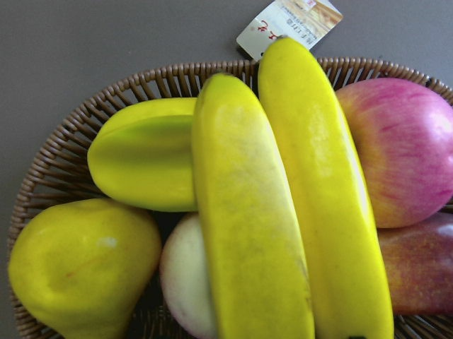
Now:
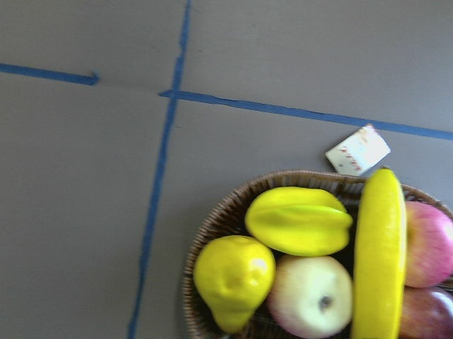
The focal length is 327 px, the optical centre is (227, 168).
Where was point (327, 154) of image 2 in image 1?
[238, 39]
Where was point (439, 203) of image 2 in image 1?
[429, 77]
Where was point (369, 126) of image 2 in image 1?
out of view
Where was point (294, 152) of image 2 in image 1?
[185, 47]
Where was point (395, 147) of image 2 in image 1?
[350, 10]
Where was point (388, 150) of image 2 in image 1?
[340, 17]
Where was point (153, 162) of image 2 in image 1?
out of view
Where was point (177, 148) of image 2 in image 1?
out of view
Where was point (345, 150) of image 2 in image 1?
[266, 28]
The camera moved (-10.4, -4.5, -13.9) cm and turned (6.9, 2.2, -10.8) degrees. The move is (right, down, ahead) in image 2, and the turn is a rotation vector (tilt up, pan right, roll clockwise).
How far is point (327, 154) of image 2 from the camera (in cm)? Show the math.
Same point in image 1: (238, 39)
Lens distortion: small
Without the rotation = (238, 39) rotated by (-6.9, -2.2, 10.8) degrees = (245, 86)
Parallax in x = 245 - 327 = -82 px
Pixels from centre = 245 - 227 = 18 px
Depth = (focal length * move right - pixels from centre * move ahead) / parallax = (327 * (-10.4) - 18 * (-13.9)) / (-82) = (-3400.8 - (-250.2)) / (-82) = -3150.6 / (-82) = 38.4 cm
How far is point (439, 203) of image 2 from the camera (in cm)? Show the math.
Same point in image 1: (429, 77)
Lens distortion: small
Without the rotation = (429, 77) rotated by (-6.9, -2.2, 10.8) degrees = (418, 156)
Parallax in y = 156 - 203 = -47 px
Pixels from centre = 156 - 168 = -12 px
Depth = (focal length * move down - pixels from centre * move ahead) / parallax = (327 * (-4.5) - (-12) * (-13.9)) / (-47) = (-1471.5 - 166.8) / (-47) = -1638.3 / (-47) = 34.9 cm
